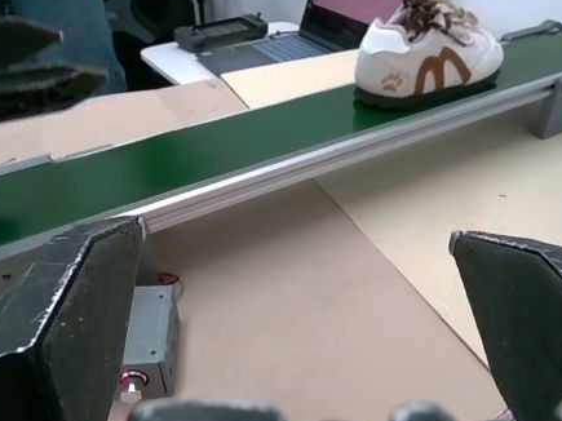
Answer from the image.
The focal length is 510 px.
Identify whichever of point (474, 116) and point (313, 163) lies farther from the camera. Return JSON. Answer: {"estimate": "point (474, 116)"}
Order point (322, 258) and point (228, 100) by distance to the camera: which is closest? Return JSON. Answer: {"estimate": "point (322, 258)"}
whether point (274, 304) is farther from the viewer than point (34, 287)
Return JSON. Answer: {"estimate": true}
how far point (274, 304) from point (313, 163)
Report lengths in inches. Return JSON. Answer: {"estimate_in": 4.3}
How far is point (322, 258) away from point (228, 100), in inches? Return JSON. Answer: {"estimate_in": 12.4}
